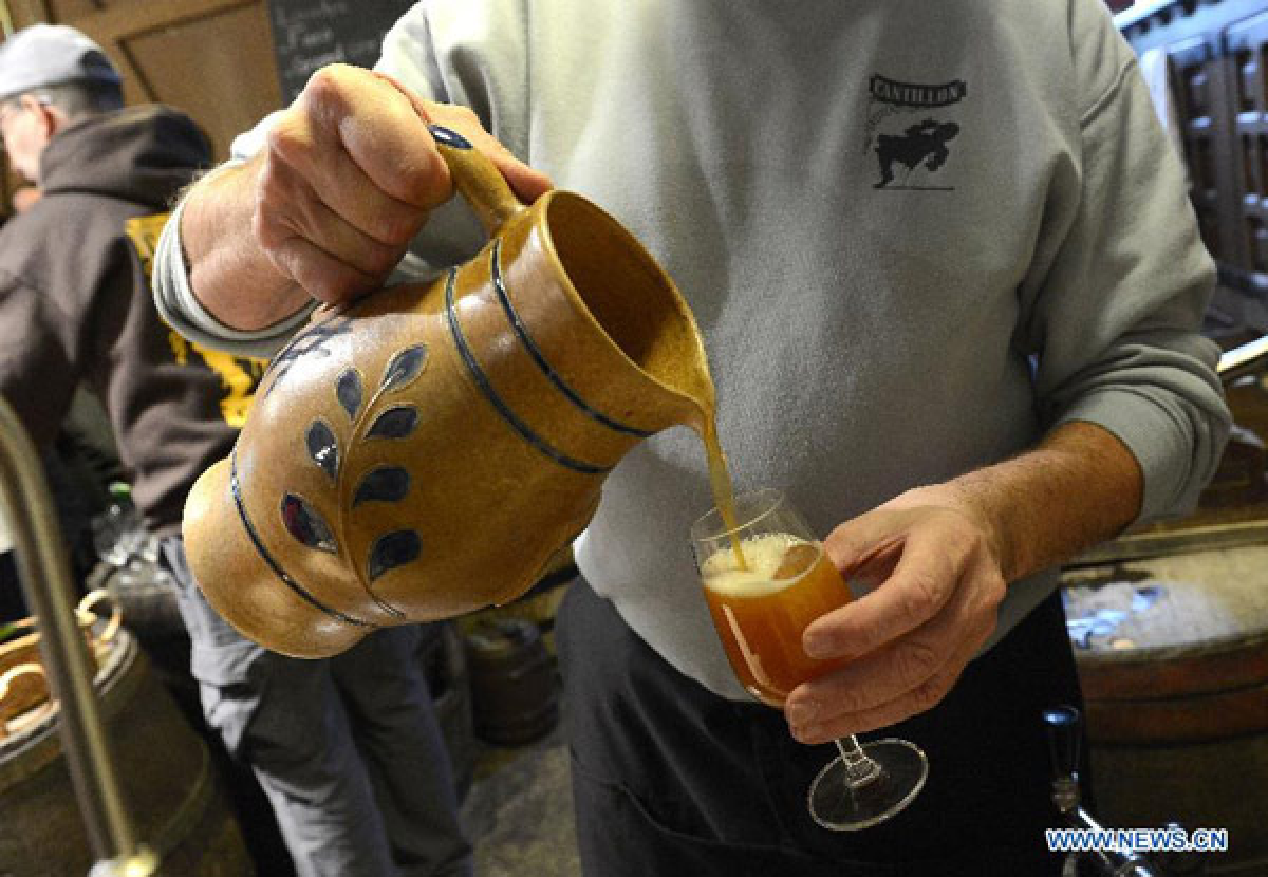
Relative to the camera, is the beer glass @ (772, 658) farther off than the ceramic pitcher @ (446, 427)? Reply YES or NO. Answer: YES
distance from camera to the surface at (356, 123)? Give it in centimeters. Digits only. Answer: 66.3
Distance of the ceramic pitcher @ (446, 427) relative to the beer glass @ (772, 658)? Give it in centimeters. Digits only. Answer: 21.2
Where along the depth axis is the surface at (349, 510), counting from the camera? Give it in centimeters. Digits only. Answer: 67.2
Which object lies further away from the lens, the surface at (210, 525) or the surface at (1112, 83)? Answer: surface at (1112, 83)
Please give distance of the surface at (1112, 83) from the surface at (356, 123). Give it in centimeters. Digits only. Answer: 43.0
